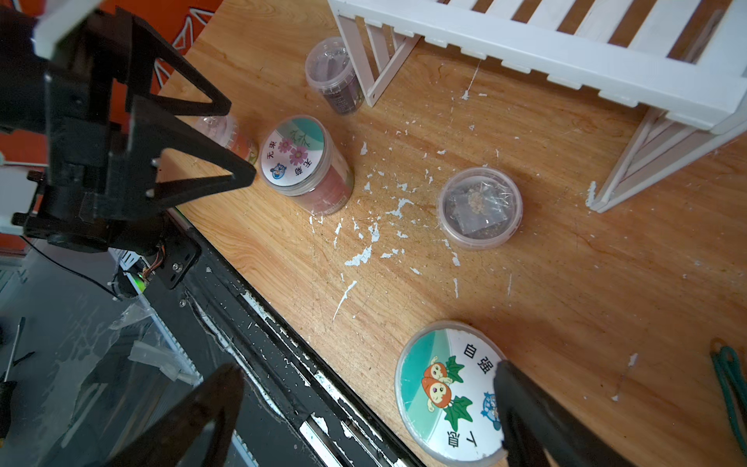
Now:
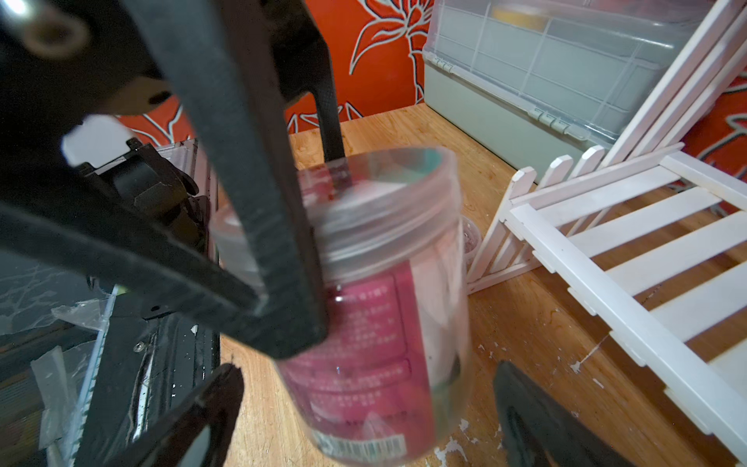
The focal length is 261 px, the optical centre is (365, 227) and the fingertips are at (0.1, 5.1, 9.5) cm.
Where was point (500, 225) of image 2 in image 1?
[348, 22]
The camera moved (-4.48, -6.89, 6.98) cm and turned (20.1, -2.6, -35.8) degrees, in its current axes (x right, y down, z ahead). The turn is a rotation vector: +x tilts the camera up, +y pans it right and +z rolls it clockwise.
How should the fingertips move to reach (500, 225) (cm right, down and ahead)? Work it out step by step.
Same point in image 1: (348, 22)
Lens distortion: small, but non-square pixels can throw off triangulation
Estimated depth ≈ 24.1 cm
Right of the camera = (x - centre x) × depth / focal length = (500 - 365) × 24.1 / 261 = 12.5 cm
Down from the camera = (y - centre y) × depth / focal length = (225 - 227) × 24.1 / 261 = -0.2 cm
From the fingertips = (right, down, depth) - fingertips = (12.5, -0.2, 24.1) - (0.1, 5.1, 9.5) = (12.4, -5.3, 14.6) cm
Between the fingers? no
